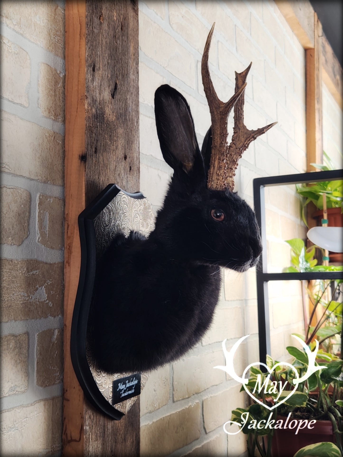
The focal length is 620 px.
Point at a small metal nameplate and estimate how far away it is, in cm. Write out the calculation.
Position in the image: (125, 388)
Edge pixels: (112, 399), (140, 376)
Size in pixels = √((140 - 112)² + (399 - 376)²) = 36 px
Real size ≈ 4.2 cm
Distance from the camera = focal length · real size / size in pixels = 620 · 4.2 / 36 = 72.3 cm
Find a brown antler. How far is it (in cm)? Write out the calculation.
Position in the image: (219, 126)
Edge pixels: (215, 24), (230, 189)
Size in pixels = √((230 - 215)² + (189 - 24)²) = 166 px
Real size ≈ 19.0 cm
Distance from the camera = focal length · real size / size in pixels = 620 · 19.0 / 166 = 71.0 cm
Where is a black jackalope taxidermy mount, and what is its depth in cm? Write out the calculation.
Position in the image: (179, 240)
Edge pixels: (132, 370), (248, 68)
Size in pixels = √((248 - 132)² + (370 - 68)²) = 324 px
Real size ≈ 36.1 cm
Distance from the camera = focal length · real size / size in pixels = 620 · 36.1 / 324 = 69.1 cm
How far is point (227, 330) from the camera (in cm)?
106.3
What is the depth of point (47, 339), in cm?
67.0
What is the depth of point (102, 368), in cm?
67.5
